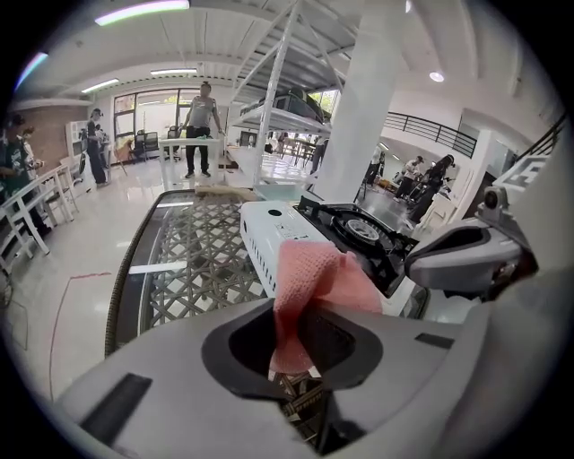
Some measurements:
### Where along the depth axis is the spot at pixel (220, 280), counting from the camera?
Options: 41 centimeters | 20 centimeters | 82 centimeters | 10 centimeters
20 centimeters

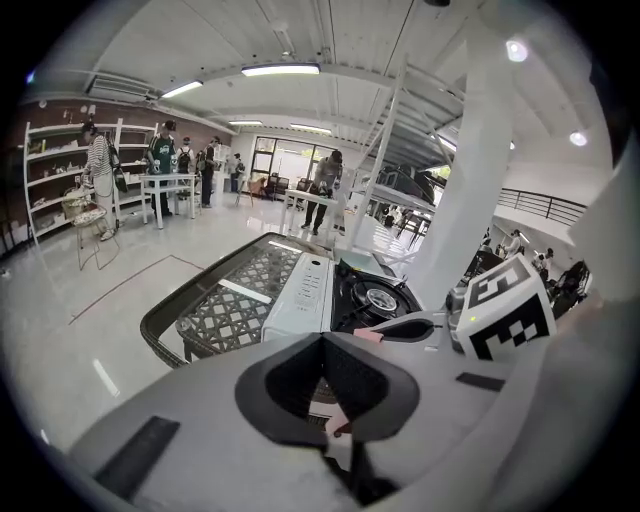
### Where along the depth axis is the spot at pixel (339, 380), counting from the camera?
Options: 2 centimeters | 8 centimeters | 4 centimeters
8 centimeters

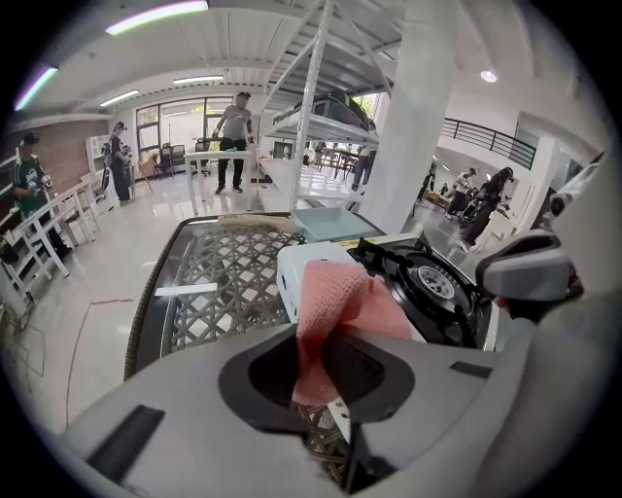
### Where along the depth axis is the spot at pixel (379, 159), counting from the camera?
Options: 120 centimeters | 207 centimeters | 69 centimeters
69 centimeters

